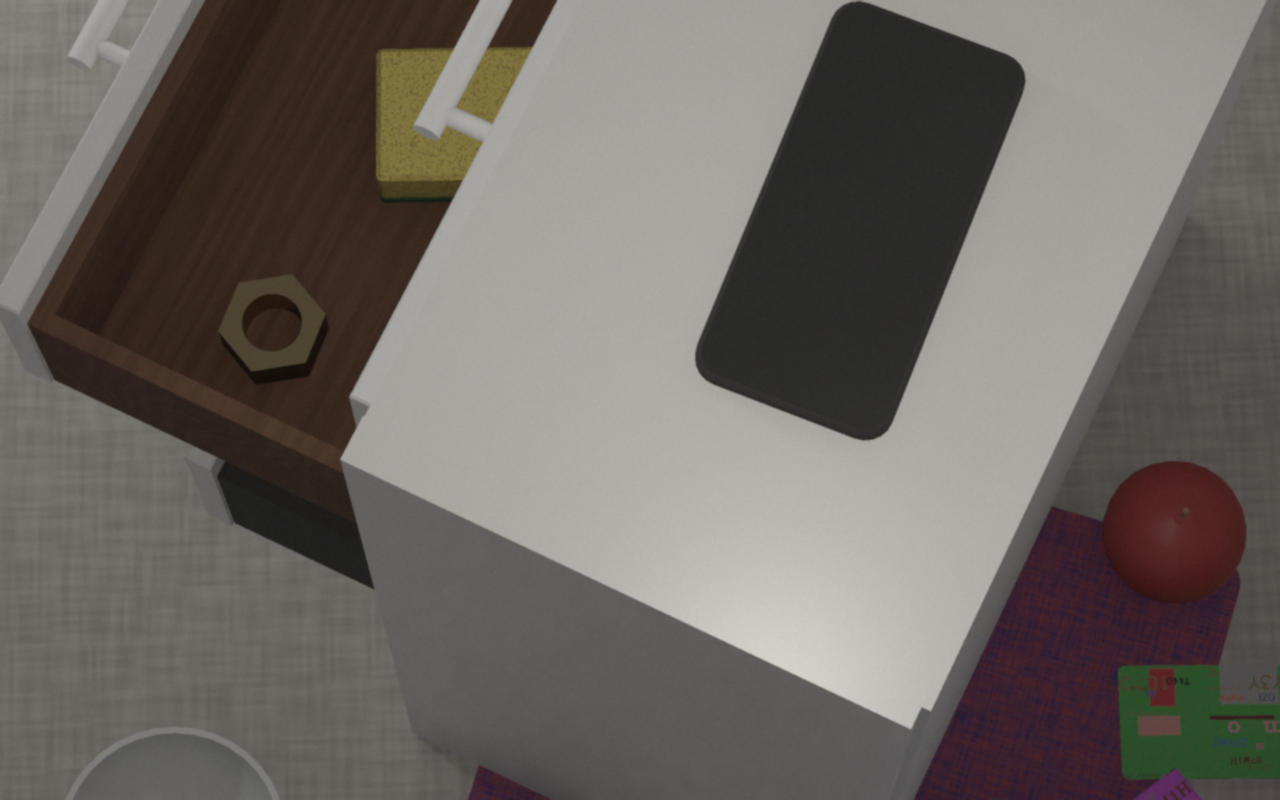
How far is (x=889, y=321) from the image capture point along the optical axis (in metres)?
1.420

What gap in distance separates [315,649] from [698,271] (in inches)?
20.45

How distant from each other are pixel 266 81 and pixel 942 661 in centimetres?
46.1

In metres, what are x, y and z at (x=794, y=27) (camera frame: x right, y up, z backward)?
(0.056, 0.135, -1.460)

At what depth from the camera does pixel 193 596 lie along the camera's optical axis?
1902mm

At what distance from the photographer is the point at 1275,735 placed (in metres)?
1.883

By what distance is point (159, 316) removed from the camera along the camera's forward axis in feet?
5.484

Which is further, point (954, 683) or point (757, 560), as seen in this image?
point (954, 683)

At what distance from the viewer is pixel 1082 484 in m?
1.919

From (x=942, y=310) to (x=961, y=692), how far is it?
0.432 meters

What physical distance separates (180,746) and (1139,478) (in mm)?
461

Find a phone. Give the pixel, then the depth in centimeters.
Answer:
(860,220), 143.1 centimeters

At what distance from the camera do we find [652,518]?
1.409 meters

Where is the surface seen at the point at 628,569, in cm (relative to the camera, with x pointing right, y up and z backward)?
(-0.4, -5.9, -140.3)

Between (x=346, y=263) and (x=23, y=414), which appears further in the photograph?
(x=23, y=414)

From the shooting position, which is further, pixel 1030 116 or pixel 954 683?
pixel 954 683

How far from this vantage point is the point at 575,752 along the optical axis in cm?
173.2

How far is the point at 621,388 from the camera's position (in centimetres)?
142.2
